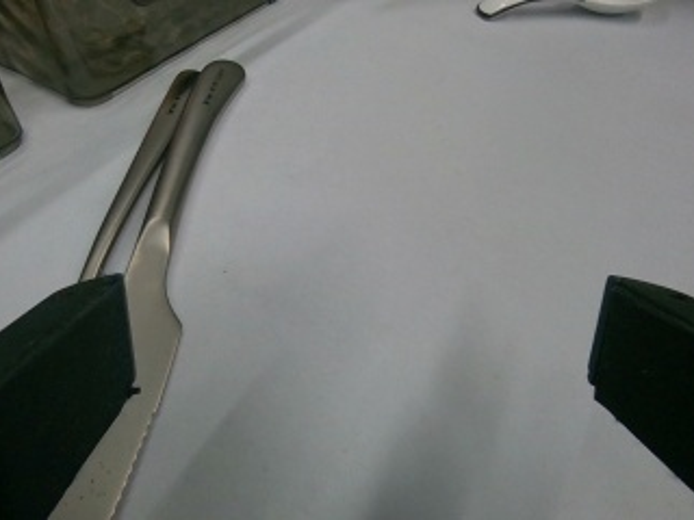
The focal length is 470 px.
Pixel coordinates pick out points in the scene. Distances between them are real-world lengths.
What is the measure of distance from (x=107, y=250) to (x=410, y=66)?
7.07 inches

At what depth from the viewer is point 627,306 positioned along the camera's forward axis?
0.249ft

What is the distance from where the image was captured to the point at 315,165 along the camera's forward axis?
190 mm

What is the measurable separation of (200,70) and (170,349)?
148mm

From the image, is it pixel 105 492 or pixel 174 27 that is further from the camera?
pixel 174 27

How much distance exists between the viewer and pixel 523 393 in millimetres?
140

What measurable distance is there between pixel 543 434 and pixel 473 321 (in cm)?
3.8

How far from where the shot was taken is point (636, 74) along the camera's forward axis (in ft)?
0.902

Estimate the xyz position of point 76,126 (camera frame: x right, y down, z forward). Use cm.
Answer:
(-11.0, -5.5, 18.5)

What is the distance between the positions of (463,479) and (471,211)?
100 millimetres

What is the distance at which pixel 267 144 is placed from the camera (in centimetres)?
19.4

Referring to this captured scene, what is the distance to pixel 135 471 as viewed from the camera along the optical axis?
0.111 m

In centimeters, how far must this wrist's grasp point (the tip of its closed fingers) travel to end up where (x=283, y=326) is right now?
3.8

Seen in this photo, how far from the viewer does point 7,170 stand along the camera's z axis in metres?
0.165

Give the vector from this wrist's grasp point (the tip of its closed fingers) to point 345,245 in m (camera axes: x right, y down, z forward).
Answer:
(-0.003, -0.012, 0.052)

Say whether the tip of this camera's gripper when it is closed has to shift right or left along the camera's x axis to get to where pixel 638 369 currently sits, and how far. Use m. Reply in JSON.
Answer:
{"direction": "right", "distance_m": 0.042}

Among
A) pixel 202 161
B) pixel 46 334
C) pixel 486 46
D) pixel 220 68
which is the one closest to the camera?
pixel 46 334

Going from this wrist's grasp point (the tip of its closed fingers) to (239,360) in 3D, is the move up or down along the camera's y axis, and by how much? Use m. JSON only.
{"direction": "down", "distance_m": 0.021}

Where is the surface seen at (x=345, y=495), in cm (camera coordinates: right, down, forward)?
(0.0, 5.8, 11.5)

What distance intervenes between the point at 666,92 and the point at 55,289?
310mm

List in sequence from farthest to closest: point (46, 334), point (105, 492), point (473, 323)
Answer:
point (473, 323) → point (105, 492) → point (46, 334)

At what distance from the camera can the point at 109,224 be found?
15.1cm

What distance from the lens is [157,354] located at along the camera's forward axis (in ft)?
0.424

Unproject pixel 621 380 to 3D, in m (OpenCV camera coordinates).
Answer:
(0.044, 0.019, 0.078)

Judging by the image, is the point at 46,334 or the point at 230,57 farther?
the point at 230,57

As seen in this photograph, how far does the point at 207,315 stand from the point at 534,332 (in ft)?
0.339

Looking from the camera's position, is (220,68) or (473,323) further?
(220,68)
